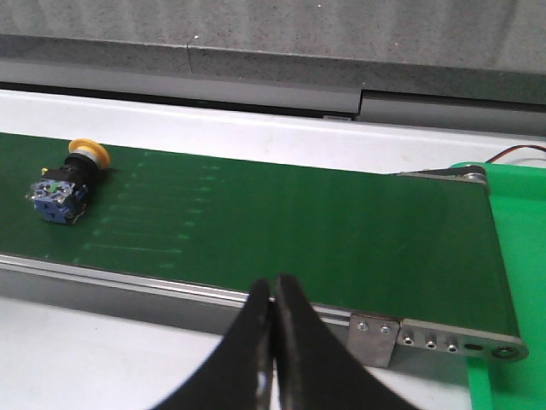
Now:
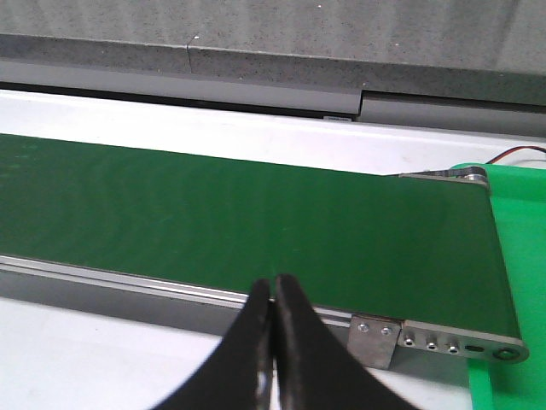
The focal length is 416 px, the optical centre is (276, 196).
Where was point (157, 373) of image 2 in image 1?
[158, 372]
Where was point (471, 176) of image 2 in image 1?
[470, 175]
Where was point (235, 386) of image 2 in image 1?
on the gripper
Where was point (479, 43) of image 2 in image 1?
[479, 42]
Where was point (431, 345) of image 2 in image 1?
[430, 344]
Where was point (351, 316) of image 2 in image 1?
[350, 315]
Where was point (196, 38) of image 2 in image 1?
[196, 37]
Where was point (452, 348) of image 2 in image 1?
[451, 347]
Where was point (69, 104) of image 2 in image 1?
[69, 104]
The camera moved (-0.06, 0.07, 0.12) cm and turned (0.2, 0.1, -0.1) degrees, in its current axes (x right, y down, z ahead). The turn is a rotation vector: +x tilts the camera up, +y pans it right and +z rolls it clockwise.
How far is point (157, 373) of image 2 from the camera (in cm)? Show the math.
Match in image 1: (158, 372)
Lens distortion: small
Corrected for the turn = (158, 372) rotated by (-0.2, -0.1, 0.1) degrees = (157, 374)
Shift in y = 374 - 373 = 1 px, too small to triangulate
Depth by eye ≈ 33.1 cm
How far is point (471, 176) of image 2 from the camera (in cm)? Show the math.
Match in image 1: (470, 175)
Lens distortion: small
Corrected for the turn = (470, 175) rotated by (-0.2, -0.1, 0.1) degrees = (469, 177)
Shift in x = 469 - 471 = -2 px, too small to triangulate
Depth by eye ≈ 38.1 cm
